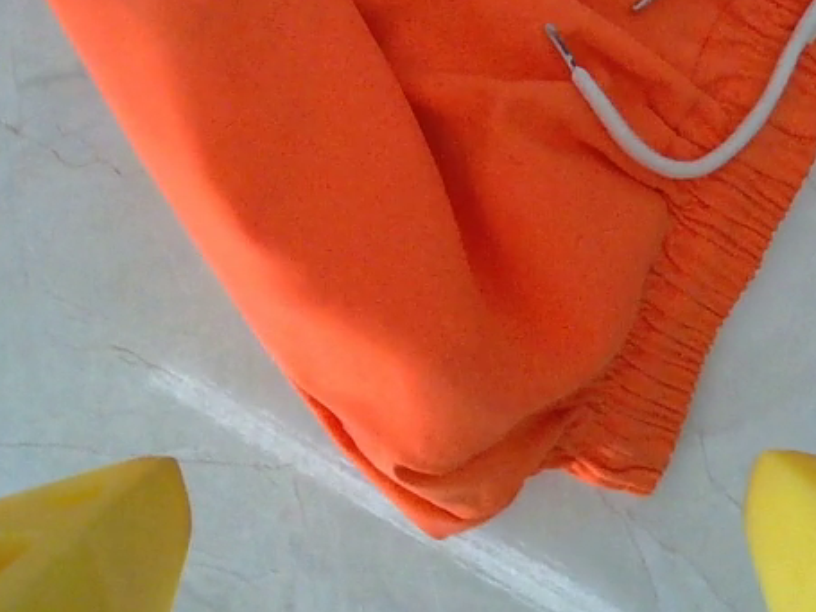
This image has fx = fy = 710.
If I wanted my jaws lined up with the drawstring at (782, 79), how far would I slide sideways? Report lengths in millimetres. Right: 98mm
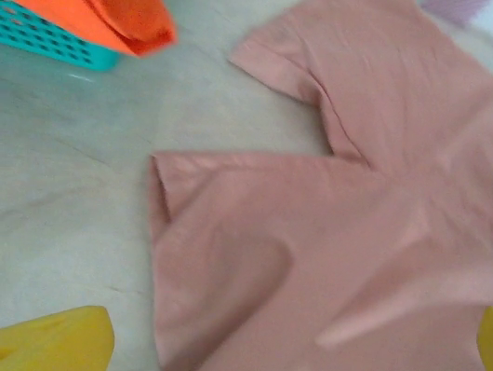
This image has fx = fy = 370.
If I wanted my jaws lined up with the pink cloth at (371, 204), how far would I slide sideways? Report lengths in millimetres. Right: 81mm
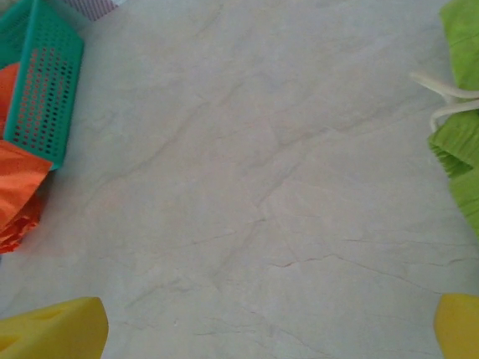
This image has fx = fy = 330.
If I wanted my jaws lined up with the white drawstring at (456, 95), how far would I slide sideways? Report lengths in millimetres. Right: 119mm
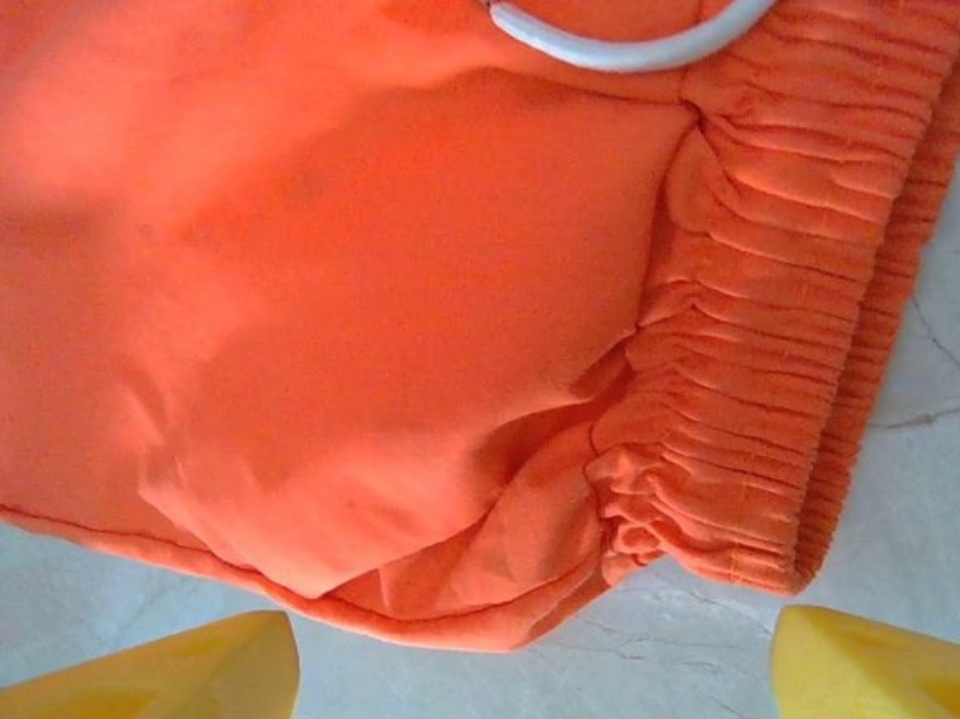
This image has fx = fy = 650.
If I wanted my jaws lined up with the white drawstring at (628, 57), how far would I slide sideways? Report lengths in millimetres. Right: 17mm
